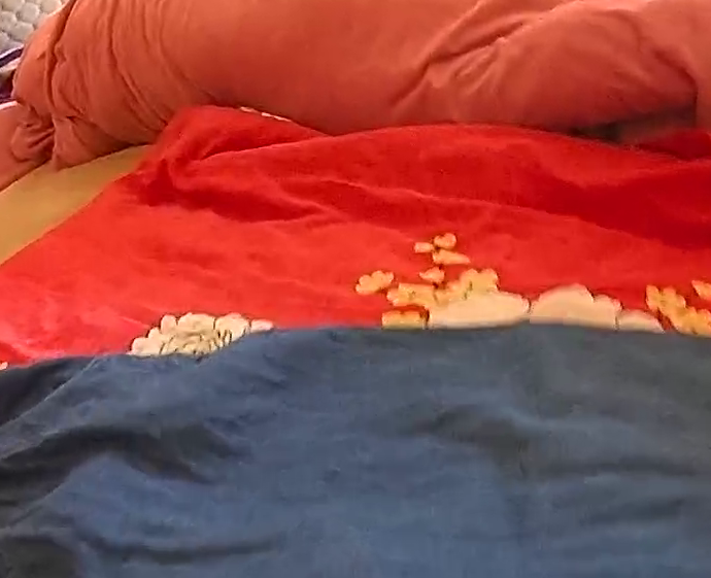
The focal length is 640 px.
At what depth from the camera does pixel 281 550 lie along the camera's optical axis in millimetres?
207

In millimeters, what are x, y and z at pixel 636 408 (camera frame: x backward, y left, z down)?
(-265, -128, 50)

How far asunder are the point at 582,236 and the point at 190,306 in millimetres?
266

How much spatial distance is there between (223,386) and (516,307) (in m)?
0.170

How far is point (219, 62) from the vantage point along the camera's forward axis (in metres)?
0.617

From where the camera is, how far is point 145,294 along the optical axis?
42.5 cm

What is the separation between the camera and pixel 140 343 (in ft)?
1.211

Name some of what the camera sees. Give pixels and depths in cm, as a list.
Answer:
- red flowered blanket (467, 213): 45.5 cm
- bunched salmon duvet (570, 18): 46.0 cm

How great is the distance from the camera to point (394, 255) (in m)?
0.432

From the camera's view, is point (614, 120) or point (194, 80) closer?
point (614, 120)

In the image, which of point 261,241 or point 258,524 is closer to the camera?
point 258,524

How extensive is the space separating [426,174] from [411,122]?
2.83 inches

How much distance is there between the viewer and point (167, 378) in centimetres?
29.8

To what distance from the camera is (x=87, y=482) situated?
0.778ft

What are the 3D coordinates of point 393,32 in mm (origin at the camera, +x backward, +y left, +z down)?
(-536, -29, -233)

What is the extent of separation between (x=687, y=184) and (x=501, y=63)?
0.591ft

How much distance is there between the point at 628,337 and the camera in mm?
312

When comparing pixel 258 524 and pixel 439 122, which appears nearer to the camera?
pixel 258 524
